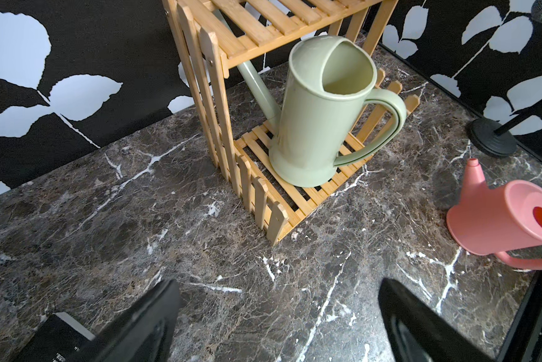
Query: How far should you strafe to line up with the pink watering can? Use inches. Count right as positive.
Result: 14.0
Query: What is the distance between the camera and the pink watering can? Use inches.
Result: 12.5
